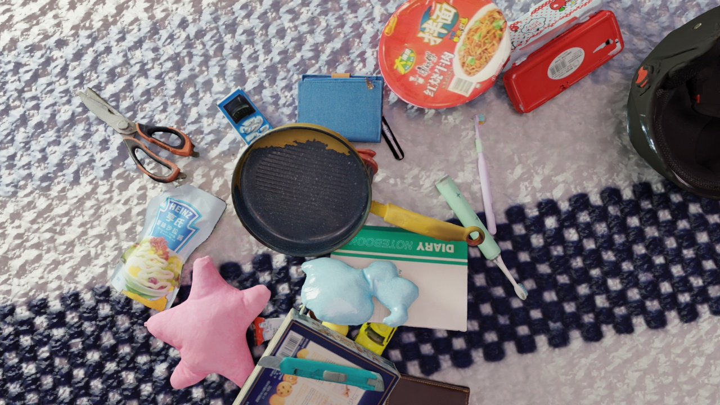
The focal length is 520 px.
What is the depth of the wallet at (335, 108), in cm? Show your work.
Edge pixels: (297, 108), (382, 108)
Physical size parallel to the image plane ≈ 13.1 cm
Apparent size = 382 - 297 = 85 px
Distance = focal length × physical size / apparent size = 520 × 13.1 / 85 = 80.1 cm
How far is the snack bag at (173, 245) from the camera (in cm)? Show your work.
Edge pixels: (196, 187), (133, 299)
Physical size parallel to the image plane ≈ 19.6 cm
Apparent size = √((196 - 133)² + (299 - 187)²) = 129 px
Distance = focal length × physical size / apparent size = 520 × 19.6 / 129 = 79.0 cm
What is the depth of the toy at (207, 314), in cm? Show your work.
Edge pixels: (200, 257), (199, 381)
Physical size parallel to the image plane ≈ 18.0 cm
Apparent size = √((200 - 199)² + (381 - 257)²) = 124 px
Distance = focal length × physical size / apparent size = 520 × 18.0 / 124 = 75.5 cm
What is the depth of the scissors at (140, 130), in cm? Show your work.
Edge pixels: (79, 91), (195, 157)
Physical size parallel to the image plane ≈ 20.9 cm
Apparent size = √((195 - 79)² + (157 - 91)²) = 133 px
Distance = focal length × physical size / apparent size = 520 × 20.9 / 133 = 81.7 cm
